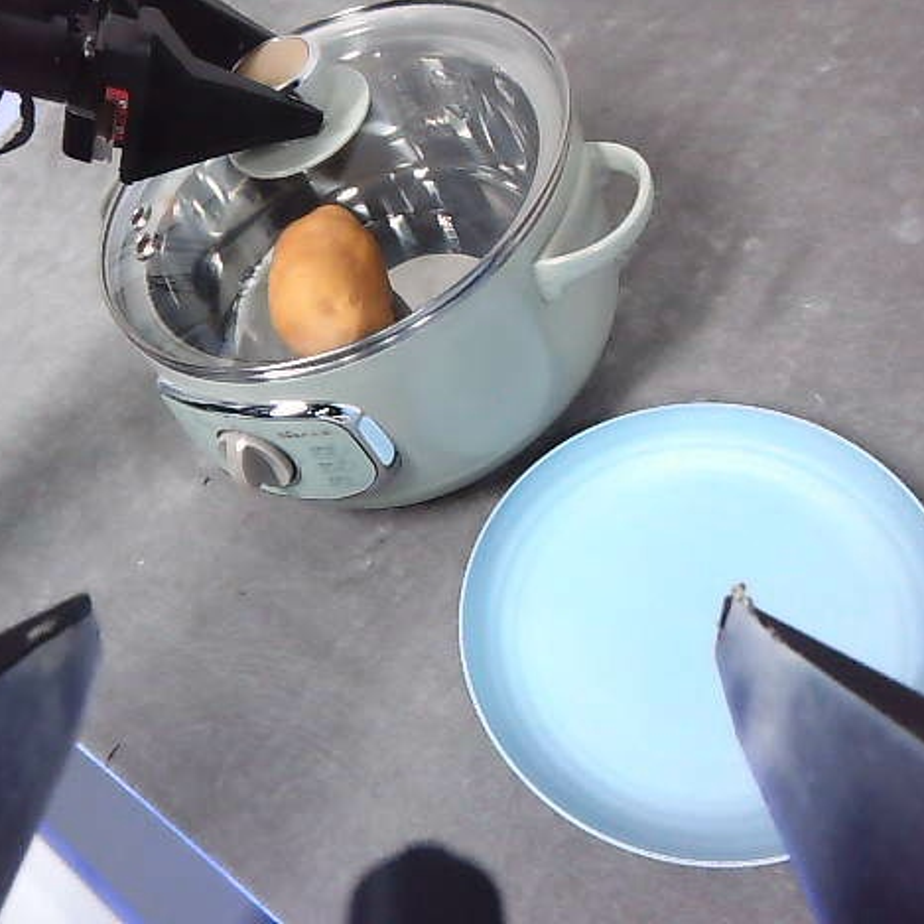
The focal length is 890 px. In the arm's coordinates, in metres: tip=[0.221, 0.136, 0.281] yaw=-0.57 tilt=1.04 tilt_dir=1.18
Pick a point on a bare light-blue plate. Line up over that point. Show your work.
Bare light-blue plate: at (869, 532)
Going straight down, the gripper lands at: (609, 923)
Error right in the picture ≈ 0.130 m
Error up in the picture ≈ 0.139 m
Picture right, in the arm's axes = (cos(yaw), sin(yaw)) = (cos(-0.57), sin(-0.57)) = (0.842, -0.540)
Picture up, in the arm's axes = (-sin(yaw), cos(yaw)) = (0.540, 0.842)
Move = error right · picture right + error up · picture up = 0.130 · (0.842, -0.540) + 0.139 · (0.540, 0.842) = (0.185, 0.047) m
Target = tip + move = (0.221, 0.136) + (0.185, 0.047) = (0.406, 0.183) m
Length of the move = √(0.185² + 0.047²) = 0.191 m
Lined up before moving (within 0.02 m)? 0.191 ≥ 0.02, so no
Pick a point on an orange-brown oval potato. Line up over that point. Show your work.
Orange-brown oval potato: at (331, 274)
Going straight down, the gripper lands at: (609, 923)
Error right in the picture ≈ -0.088 m
Error up in the picture ≈ 0.273 m
Picture right, in the arm's axes = (cos(yaw), sin(yaw)) = (cos(-0.57), sin(-0.57)) = (0.842, -0.540)
Picture up, in the arm's axes = (-sin(yaw), cos(yaw)) = (0.540, 0.842)
Move = error right · picture right + error up · picture up = -0.088 · (0.842, -0.540) + 0.273 · (0.540, 0.842) = (0.073, 0.277) m
Target = tip + move = (0.221, 0.136) + (0.073, 0.277) = (0.294, 0.413) m
Length of the move = √(0.073² + 0.277²) = 0.286 m
Lined up before moving (within 0.02 m)? 0.286 ≥ 0.02, so no
